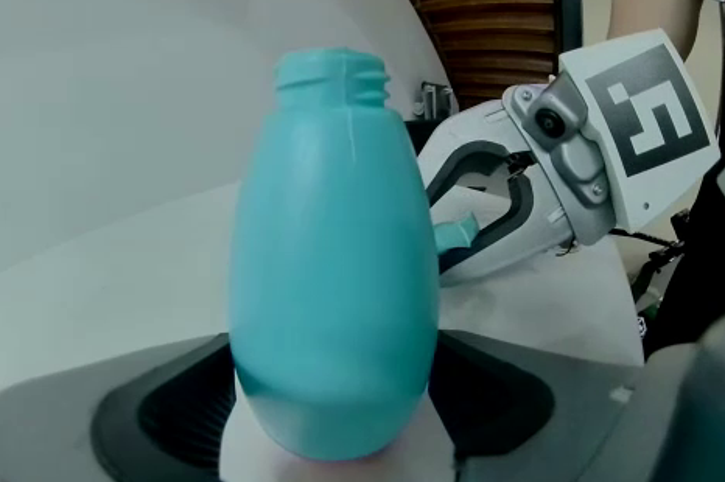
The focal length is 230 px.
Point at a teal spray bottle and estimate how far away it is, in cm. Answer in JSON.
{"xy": [335, 251], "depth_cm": 5.4}
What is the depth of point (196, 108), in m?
0.88
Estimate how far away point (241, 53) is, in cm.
92.7
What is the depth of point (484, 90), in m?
2.36
